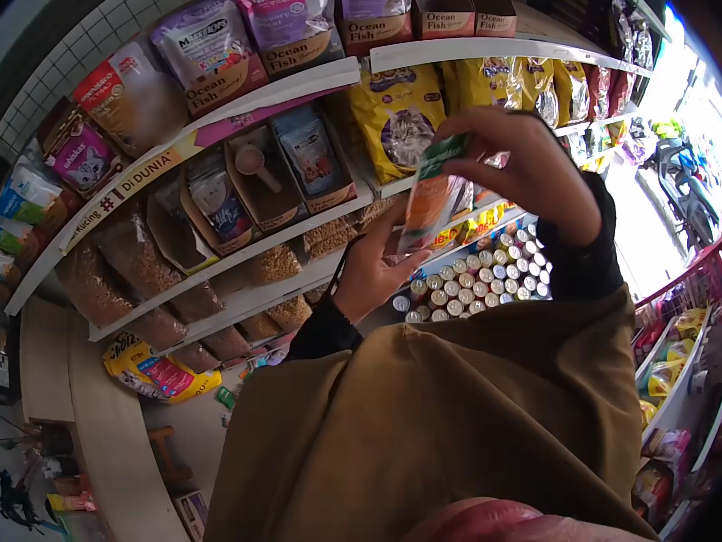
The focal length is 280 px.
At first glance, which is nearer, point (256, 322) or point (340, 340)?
point (340, 340)

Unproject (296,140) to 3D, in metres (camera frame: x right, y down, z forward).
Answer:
(-0.117, -0.248, 0.481)

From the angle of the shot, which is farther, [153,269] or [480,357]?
[153,269]

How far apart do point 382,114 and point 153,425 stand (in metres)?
1.628

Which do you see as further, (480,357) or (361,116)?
(361,116)

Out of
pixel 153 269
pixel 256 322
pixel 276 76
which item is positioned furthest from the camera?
pixel 256 322

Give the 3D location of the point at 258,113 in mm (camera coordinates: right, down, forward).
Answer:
(-118, -192, 281)

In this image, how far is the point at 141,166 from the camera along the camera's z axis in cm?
24.9

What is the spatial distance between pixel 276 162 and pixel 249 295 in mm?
446

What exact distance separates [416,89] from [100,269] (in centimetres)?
75.6

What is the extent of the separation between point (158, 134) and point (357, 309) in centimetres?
31.9

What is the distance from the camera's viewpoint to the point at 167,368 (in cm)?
95.2

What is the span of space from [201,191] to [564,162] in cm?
55.1

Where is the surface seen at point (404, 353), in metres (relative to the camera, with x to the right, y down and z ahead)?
(0.052, 0.097, 0.319)

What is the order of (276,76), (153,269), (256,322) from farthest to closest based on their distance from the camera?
(256,322), (153,269), (276,76)

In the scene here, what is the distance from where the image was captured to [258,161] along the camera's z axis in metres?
0.503

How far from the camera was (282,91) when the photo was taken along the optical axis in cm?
26.7

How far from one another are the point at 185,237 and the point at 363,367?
51.4cm

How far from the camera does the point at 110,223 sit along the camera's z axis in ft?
1.198

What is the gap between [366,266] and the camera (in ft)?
0.949

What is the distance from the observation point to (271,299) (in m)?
0.807

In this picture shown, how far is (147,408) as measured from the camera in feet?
3.141

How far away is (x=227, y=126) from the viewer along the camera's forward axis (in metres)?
0.278
